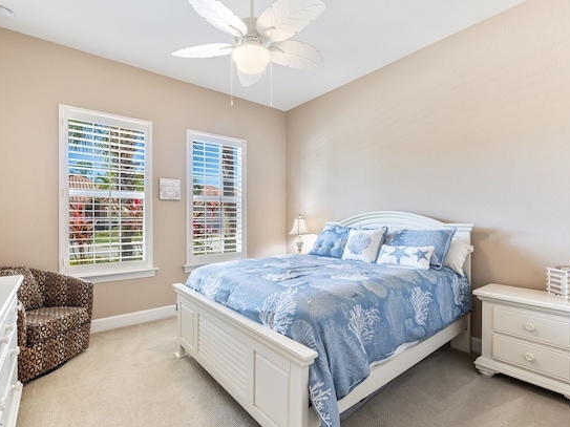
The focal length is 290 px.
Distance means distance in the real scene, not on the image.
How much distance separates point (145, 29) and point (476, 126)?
320 cm

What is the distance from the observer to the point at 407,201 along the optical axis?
131 inches

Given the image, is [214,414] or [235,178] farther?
[235,178]

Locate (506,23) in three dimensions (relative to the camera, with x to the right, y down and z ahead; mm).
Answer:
(1906, -1646, 2670)

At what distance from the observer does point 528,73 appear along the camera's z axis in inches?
101

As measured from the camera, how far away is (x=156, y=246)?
3382mm

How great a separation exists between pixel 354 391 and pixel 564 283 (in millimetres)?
1746

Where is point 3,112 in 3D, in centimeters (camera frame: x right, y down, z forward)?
(-257, -92, 248)

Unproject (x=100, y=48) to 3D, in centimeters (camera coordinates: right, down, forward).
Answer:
(-191, -170, 287)

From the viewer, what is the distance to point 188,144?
365 centimetres

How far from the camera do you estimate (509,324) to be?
7.47 ft

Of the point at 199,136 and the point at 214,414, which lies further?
the point at 199,136

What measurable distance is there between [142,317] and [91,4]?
10.1 ft

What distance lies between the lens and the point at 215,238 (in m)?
3.92

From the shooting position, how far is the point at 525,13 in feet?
8.47

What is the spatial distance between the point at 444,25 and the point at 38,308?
446 cm

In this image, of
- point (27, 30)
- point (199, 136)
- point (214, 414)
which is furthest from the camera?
point (199, 136)

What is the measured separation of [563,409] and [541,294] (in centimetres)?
75

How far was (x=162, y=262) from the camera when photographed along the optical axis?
11.2 feet

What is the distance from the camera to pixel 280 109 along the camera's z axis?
4722mm

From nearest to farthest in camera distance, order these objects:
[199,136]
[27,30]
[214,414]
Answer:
[214,414]
[27,30]
[199,136]

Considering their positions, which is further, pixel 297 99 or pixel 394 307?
pixel 297 99

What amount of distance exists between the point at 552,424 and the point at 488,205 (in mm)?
1646
